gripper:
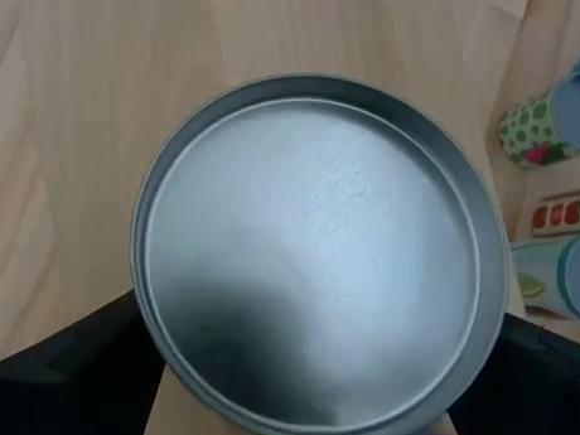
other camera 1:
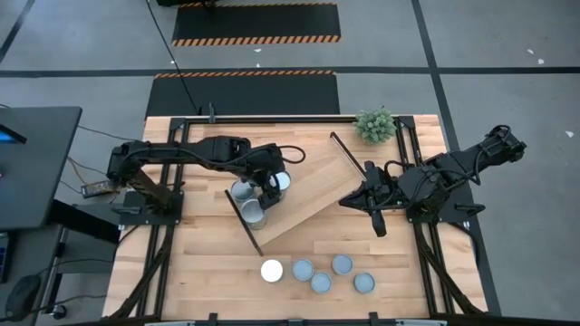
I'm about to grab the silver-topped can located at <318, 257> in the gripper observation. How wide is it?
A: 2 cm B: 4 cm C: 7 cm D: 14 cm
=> C: 7 cm
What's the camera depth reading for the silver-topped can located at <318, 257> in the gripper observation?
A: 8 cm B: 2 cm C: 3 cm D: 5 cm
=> A: 8 cm
